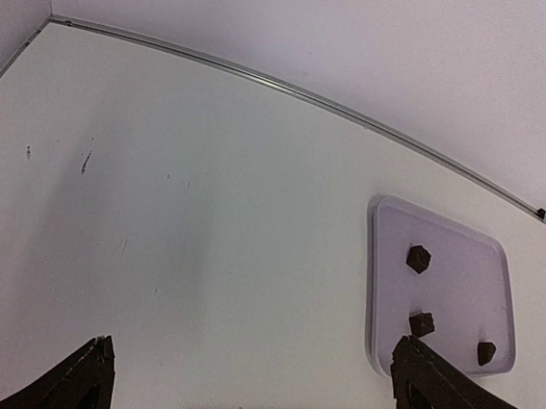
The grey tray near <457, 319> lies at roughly thirty-seven centimetres from the camera.
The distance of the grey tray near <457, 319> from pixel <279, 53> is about forty-three centimetres.
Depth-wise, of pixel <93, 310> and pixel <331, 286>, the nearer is pixel <93, 310>.
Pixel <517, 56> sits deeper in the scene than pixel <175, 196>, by five centimetres.
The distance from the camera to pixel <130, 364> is twenty-two centimetres.
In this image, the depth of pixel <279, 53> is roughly forty-one centimetres.
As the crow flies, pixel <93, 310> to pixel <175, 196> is thirteen centimetres.
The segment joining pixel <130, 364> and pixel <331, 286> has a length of twenty centimetres.
